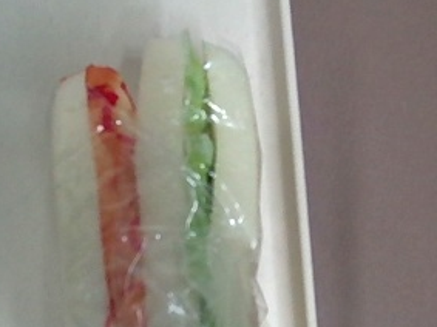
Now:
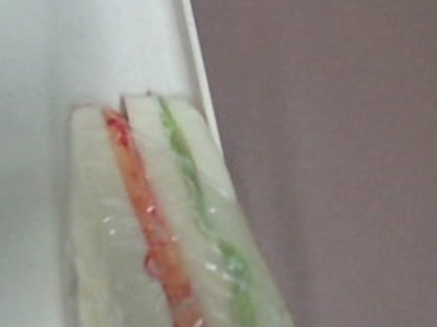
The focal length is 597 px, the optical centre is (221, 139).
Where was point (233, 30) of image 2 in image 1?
out of view
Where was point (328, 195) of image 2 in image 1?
[396, 97]
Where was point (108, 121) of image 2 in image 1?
moved
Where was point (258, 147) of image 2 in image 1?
[325, 30]
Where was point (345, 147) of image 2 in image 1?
[422, 46]
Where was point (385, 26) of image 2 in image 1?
out of view
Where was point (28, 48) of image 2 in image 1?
out of view
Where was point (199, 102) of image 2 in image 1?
out of view
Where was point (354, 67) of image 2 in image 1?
out of view
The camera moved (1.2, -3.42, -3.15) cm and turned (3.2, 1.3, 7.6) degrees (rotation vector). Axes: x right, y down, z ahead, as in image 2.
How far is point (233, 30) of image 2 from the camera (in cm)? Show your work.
In image 1: out of view, so can't triangulate
Estimated depth ≈ 24.6 cm
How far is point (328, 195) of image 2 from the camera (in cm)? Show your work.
In image 1: (396, 97)
Lens distortion: small
Corrected for the turn = (396, 97) rotated by (-3.2, -1.3, -7.6) degrees = (376, 109)
Shift in y = 109 − 195 = -86 px
Pixels from centre = 109 − 139 = -30 px
Depth = (focal length × move down − pixels from centre × move ahead) ÷ shift = (597 × (-3.42) − (-30) × (-3.15)) ÷ (-86) = (-2041.74 − 94.5) ÷ (-86) = -2136.24 ÷ (-86) = 24.8 cm
